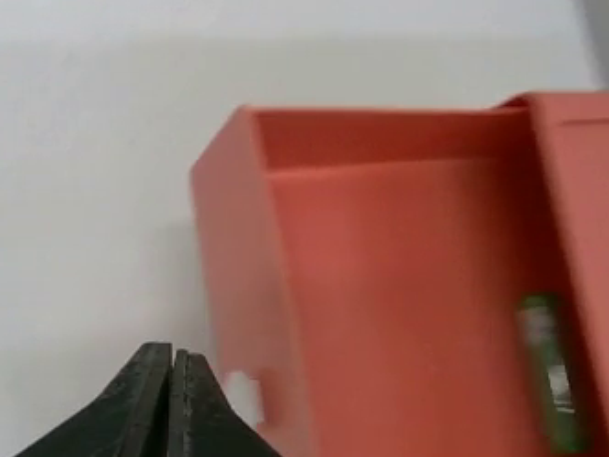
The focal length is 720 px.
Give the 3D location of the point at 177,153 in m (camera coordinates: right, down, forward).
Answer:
(-0.080, -0.047, 0.447)

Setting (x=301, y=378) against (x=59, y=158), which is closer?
(x=301, y=378)

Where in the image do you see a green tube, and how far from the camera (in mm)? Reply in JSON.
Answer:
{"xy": [543, 369], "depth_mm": 310}

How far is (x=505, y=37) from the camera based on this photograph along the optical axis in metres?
0.616

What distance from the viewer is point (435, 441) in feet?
0.974

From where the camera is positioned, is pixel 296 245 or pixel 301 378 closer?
pixel 301 378

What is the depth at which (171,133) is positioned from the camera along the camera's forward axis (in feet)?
1.472

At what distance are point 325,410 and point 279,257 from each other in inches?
3.50

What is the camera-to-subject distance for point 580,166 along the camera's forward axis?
27.8cm

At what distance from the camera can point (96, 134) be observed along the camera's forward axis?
42.4cm

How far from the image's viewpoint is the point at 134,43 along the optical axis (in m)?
0.454

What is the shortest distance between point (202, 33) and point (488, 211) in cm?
23.9

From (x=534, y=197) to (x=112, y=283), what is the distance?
22.5 centimetres

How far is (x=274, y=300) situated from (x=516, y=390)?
14.6 centimetres

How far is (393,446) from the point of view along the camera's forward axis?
288 mm

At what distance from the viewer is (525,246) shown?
0.340m

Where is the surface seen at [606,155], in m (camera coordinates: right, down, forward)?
(0.110, -0.026, 0.286)

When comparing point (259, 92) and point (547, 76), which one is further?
point (547, 76)
